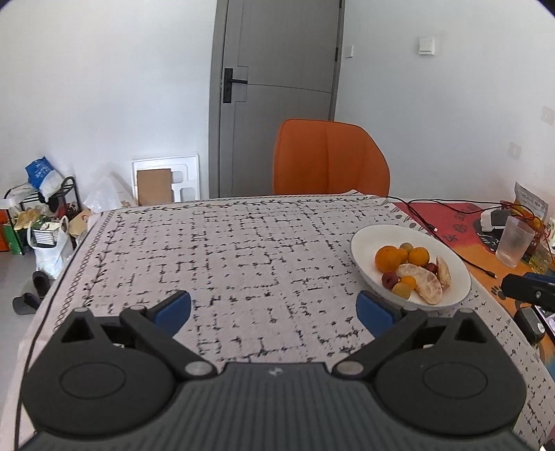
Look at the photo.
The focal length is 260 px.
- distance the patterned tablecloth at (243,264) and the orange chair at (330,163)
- Around 0.66 meters.
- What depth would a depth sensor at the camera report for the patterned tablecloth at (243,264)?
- Around 0.36 meters.
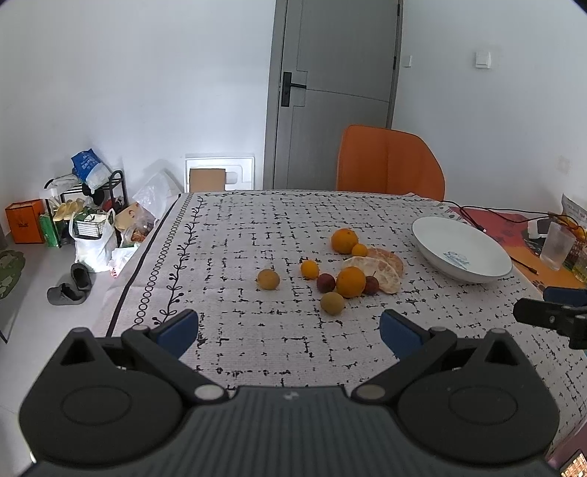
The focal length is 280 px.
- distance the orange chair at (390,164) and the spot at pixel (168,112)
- Around 1.40 meters.
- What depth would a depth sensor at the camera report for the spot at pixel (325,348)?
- Around 0.27 meters.
